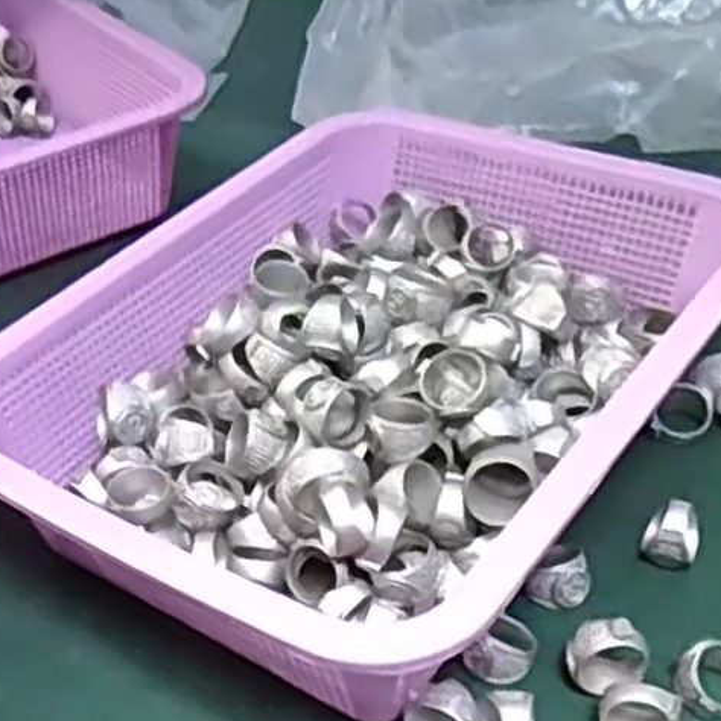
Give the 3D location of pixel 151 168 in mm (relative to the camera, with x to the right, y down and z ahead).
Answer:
(-118, -106, 613)

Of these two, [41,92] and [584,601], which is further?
[41,92]

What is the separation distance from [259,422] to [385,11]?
18.87 inches

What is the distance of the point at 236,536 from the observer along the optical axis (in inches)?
15.49

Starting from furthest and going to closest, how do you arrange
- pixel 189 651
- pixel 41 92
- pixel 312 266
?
1. pixel 41 92
2. pixel 312 266
3. pixel 189 651

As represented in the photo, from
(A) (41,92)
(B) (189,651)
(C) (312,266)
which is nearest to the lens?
(B) (189,651)

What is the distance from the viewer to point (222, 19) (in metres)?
0.879

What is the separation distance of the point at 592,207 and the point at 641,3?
1.199 ft

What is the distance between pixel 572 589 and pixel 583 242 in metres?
0.183

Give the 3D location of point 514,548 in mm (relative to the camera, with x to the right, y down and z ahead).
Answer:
(44, 55, 314)

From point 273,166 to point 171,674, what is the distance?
24.6cm

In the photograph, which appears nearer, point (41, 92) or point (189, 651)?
point (189, 651)

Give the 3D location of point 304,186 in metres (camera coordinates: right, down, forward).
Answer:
(-0.027, -0.081, 0.525)

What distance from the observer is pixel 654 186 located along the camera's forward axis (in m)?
0.504

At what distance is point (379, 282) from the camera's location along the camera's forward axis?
45.6cm

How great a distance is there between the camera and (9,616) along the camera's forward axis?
38.2cm

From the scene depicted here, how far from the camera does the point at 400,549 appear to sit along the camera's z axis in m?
0.385

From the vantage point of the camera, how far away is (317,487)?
36.6cm

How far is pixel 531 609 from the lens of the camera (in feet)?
1.297

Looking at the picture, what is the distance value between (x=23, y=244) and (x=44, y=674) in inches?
11.75

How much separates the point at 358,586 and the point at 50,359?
15.2 centimetres

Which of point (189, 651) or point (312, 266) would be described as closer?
point (189, 651)

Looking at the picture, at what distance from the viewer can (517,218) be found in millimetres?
527
